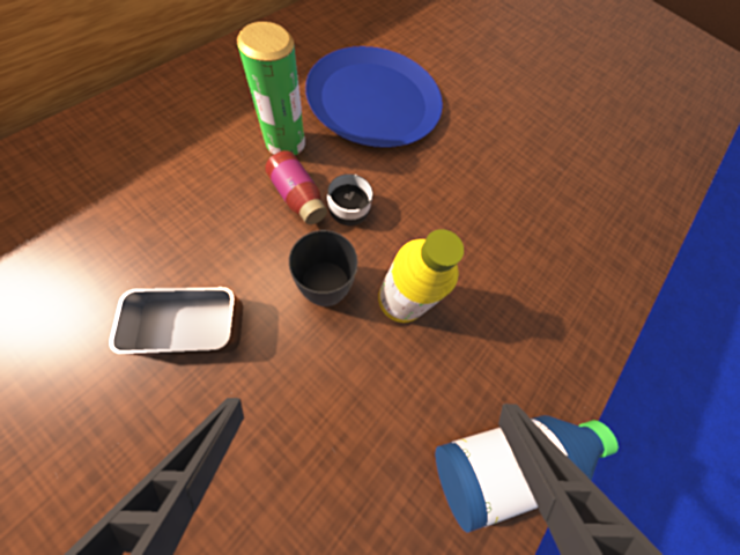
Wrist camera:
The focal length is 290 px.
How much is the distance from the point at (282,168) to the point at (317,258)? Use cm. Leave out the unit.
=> 11.5
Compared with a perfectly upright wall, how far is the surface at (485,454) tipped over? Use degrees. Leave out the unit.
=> 45
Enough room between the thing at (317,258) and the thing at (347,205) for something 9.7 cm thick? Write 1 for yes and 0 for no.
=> 0
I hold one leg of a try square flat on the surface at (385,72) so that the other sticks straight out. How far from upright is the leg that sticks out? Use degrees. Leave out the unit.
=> 1
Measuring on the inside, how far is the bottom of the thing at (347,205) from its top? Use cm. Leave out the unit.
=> 3.2
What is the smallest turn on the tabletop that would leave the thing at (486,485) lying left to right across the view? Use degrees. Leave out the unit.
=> 13
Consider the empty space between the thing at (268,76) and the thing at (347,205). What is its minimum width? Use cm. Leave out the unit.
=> 8.0
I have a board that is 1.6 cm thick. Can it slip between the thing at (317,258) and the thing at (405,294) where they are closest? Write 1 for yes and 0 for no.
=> 1
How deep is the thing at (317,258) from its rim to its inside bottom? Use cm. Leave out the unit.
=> 6.7
